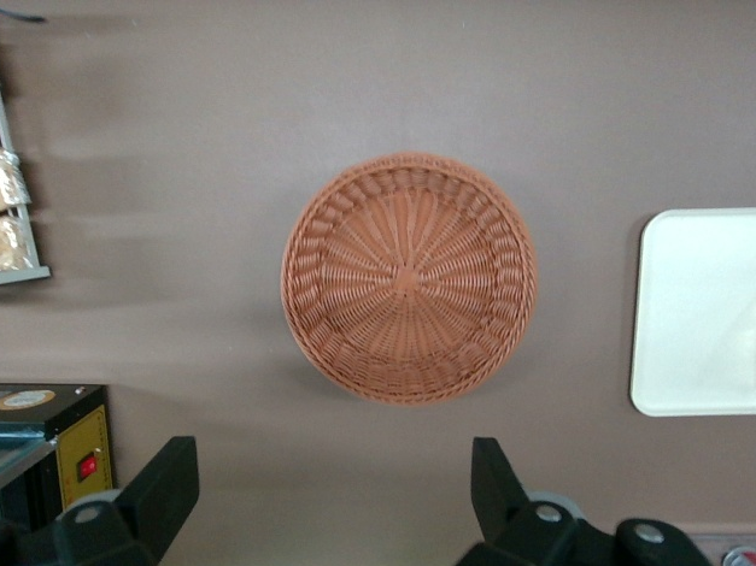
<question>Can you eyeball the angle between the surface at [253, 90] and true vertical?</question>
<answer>90 deg</answer>
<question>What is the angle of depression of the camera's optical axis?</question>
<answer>82 deg</answer>
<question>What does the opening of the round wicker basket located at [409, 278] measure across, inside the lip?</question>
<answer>27.6cm</answer>
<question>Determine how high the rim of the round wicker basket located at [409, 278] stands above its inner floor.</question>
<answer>4.6cm</answer>
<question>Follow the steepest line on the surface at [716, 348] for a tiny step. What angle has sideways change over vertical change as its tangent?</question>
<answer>90 deg</answer>
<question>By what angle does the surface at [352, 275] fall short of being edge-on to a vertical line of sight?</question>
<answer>88 deg</answer>
